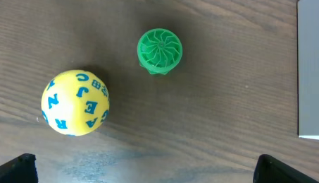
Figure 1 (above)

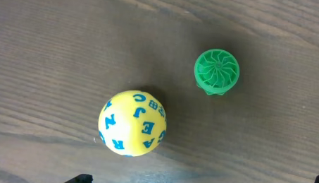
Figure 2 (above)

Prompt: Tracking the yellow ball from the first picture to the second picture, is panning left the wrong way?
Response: yes

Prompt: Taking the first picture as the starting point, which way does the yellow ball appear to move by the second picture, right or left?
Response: right

